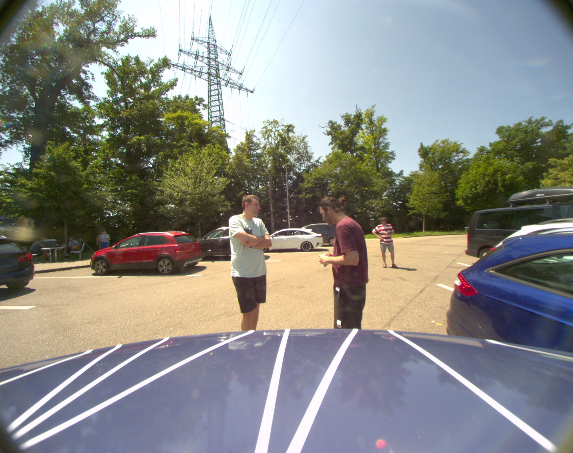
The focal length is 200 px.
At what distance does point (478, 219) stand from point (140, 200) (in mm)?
25923

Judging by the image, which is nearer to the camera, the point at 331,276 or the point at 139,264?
the point at 331,276

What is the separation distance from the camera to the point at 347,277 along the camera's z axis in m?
1.61

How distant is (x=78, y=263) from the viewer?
10.1 m

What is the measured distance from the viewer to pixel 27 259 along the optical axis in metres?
5.58

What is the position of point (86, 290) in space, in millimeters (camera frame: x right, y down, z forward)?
(-5869, 1799, 5875)

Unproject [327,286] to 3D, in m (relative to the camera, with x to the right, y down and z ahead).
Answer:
(0.35, 0.51, 1.76)

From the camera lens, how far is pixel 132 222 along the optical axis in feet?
65.0

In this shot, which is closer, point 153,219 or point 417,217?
point 153,219

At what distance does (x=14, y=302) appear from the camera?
504 centimetres

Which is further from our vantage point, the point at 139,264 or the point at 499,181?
the point at 499,181

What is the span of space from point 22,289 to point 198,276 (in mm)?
4525

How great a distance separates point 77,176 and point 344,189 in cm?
2628

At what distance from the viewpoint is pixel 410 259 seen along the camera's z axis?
29.8 ft

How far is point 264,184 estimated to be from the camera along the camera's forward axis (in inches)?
1178

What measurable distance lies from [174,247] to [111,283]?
2128mm

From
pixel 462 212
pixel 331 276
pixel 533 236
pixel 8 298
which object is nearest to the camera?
pixel 331 276

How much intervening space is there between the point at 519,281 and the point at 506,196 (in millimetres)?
35276

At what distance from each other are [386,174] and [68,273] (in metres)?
37.8

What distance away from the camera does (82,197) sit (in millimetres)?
12004

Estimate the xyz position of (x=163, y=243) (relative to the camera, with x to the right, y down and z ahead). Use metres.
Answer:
(-4.25, 0.51, 6.90)

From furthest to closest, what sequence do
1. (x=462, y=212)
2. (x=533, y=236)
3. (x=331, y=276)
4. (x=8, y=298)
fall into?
1. (x=462, y=212)
2. (x=8, y=298)
3. (x=533, y=236)
4. (x=331, y=276)

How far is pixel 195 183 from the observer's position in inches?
650
